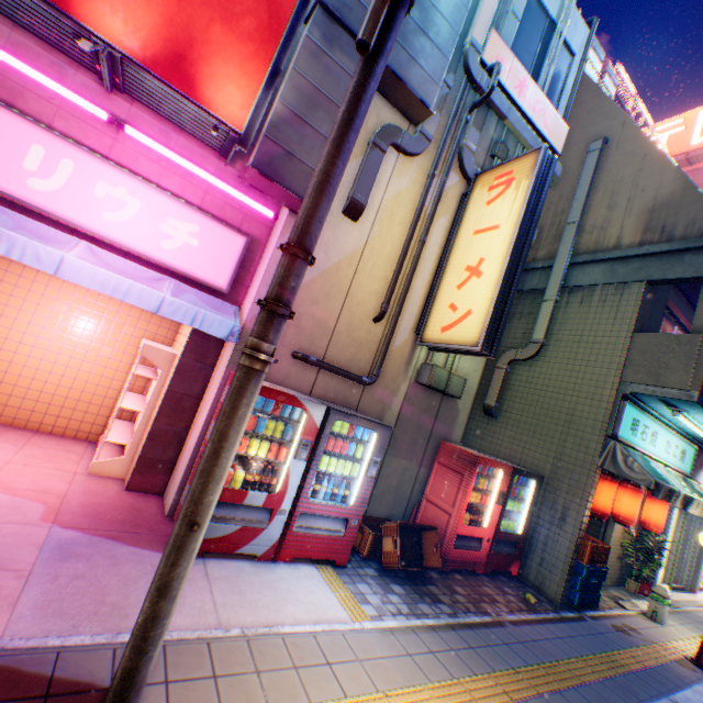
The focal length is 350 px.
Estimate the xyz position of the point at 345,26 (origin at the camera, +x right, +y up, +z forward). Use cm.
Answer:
(-8, 446, 483)

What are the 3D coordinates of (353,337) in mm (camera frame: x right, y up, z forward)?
(27, 229, 5863)

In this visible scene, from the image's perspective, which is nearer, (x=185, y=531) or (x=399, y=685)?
(x=185, y=531)

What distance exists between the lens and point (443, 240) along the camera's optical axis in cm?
669

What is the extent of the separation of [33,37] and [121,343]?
164 inches

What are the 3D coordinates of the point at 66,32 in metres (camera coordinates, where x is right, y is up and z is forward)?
(-3.07, 3.44, 3.79)

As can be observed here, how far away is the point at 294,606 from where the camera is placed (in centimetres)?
377

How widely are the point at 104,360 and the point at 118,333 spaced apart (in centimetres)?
53

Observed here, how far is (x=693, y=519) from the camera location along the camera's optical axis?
11.7 meters

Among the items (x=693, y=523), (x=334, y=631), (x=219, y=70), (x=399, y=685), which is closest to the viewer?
(x=399, y=685)

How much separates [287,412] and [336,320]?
1822 millimetres

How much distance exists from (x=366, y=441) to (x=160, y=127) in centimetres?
516

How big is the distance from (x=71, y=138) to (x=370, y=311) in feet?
14.8

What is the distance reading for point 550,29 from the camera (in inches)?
309

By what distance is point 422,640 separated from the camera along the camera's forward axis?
13.0 feet

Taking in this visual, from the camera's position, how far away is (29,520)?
3.62 m

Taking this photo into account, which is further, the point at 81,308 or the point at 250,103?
the point at 81,308

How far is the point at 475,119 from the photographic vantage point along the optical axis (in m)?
6.55

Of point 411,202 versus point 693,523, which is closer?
point 411,202

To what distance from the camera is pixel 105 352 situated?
245 inches

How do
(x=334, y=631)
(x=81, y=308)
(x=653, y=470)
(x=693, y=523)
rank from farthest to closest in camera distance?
(x=693, y=523), (x=653, y=470), (x=81, y=308), (x=334, y=631)

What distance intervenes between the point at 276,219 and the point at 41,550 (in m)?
4.85

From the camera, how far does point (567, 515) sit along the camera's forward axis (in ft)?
22.5
